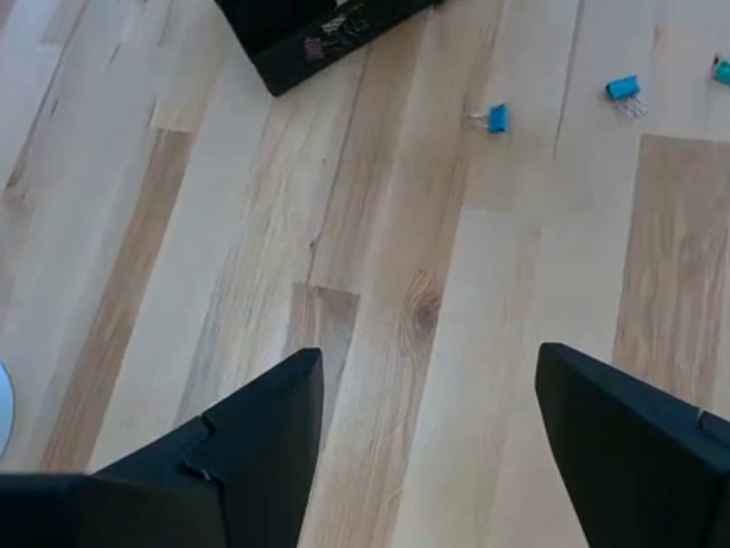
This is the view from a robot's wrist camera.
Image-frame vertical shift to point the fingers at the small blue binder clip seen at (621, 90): up
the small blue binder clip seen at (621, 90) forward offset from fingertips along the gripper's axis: 22.0 cm
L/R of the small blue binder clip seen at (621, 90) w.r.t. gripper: right
